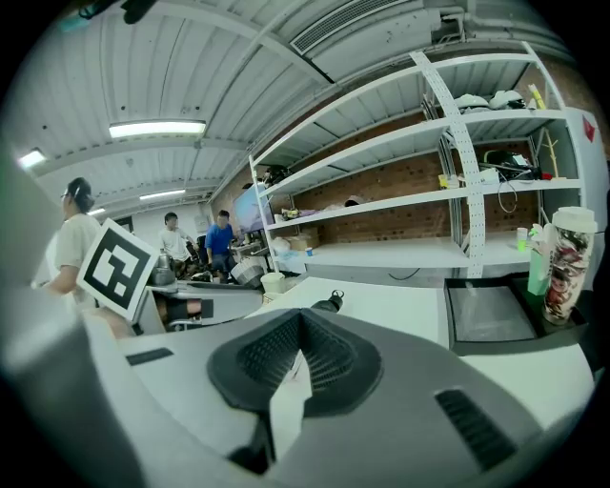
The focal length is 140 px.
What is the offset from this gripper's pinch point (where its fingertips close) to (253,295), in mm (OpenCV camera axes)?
(-52, 11, 46)

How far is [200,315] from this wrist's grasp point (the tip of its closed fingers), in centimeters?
10.0

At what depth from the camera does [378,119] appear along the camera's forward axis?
1103 mm

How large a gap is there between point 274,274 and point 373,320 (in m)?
1.62

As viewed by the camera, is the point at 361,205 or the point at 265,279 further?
the point at 265,279

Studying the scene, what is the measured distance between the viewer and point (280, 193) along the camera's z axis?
1.91 m

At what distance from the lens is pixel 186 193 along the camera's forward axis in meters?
3.62

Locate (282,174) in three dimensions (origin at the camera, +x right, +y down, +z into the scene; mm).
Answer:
(-231, -678, 1416)

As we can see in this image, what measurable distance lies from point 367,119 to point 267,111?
166.2cm

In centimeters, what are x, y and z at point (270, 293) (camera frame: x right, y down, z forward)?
(-42.9, 65.9, 170.0)

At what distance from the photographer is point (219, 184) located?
379.5cm

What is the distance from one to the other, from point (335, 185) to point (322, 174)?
0.36 metres

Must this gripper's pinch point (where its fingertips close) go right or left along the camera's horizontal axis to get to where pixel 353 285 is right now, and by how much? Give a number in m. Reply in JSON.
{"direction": "right", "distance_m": 0.172}

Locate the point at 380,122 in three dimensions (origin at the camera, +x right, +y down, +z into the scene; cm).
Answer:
(76.9, -119.1, 111.8)

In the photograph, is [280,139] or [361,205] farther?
[280,139]

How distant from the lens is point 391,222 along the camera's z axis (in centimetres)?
140.3

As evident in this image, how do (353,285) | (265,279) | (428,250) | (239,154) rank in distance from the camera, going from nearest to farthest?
(353,285) < (428,250) < (265,279) < (239,154)

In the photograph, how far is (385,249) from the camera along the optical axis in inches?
47.56

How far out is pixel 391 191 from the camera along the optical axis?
132.6cm

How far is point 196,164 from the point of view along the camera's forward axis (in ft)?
8.78

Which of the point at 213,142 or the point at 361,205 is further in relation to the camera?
the point at 213,142

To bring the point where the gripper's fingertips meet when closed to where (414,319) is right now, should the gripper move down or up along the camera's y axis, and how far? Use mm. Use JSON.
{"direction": "down", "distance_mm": 121}

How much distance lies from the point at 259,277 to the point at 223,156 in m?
2.91

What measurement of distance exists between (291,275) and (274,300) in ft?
7.16

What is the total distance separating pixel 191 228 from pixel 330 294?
5.92 meters

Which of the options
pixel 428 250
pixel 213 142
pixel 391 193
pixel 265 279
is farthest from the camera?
pixel 213 142

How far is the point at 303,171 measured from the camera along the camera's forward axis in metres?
1.19
